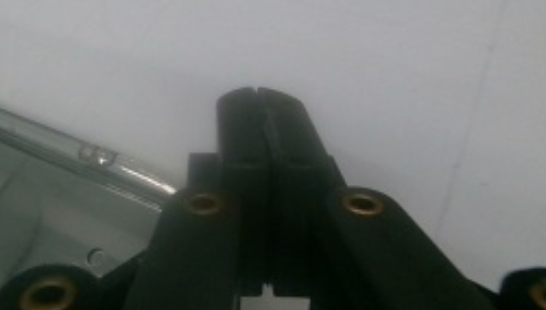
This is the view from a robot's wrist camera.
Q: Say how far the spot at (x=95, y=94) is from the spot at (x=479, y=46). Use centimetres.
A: 13.7 centimeters
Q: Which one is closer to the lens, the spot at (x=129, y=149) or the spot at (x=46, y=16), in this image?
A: The spot at (x=129, y=149)
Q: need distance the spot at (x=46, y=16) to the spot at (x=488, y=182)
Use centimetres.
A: 17.7 centimeters
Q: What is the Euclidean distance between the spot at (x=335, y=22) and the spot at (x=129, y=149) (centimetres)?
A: 8.9 centimeters
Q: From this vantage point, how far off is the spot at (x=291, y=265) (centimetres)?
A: 8.2 centimeters
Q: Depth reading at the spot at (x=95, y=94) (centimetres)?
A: 16.6 centimeters
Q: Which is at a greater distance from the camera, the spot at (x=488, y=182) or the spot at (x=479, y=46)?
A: The spot at (x=479, y=46)
